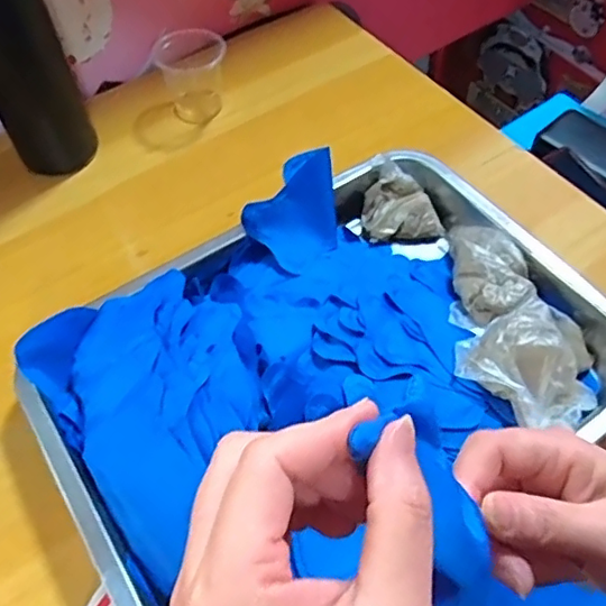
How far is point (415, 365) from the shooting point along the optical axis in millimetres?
424

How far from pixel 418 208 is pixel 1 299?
0.346 metres

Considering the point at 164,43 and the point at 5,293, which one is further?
the point at 164,43

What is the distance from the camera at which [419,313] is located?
45.3 cm

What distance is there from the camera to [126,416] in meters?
0.376

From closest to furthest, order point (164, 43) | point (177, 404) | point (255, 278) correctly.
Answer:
point (177, 404)
point (255, 278)
point (164, 43)

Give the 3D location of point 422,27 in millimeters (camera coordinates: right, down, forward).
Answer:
(258, -594, 1328)

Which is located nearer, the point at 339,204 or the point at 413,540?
the point at 413,540

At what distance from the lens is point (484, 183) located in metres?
0.581

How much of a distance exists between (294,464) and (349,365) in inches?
9.27

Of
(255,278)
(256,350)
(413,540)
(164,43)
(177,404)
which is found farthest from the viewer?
(164,43)

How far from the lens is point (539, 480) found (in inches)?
10.45

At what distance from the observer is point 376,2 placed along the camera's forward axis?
4.395 ft

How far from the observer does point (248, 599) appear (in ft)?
0.535

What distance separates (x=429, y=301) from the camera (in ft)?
1.535

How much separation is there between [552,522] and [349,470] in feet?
0.335

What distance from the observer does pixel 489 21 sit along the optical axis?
1.226 meters

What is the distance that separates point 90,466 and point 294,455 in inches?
9.33

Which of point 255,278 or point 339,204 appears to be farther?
point 339,204

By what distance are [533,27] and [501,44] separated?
0.068 m

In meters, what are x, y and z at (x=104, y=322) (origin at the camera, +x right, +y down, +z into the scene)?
(-0.133, 0.013, 0.432)

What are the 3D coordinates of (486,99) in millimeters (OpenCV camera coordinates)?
(380, -421, 1285)

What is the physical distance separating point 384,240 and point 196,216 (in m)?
0.165
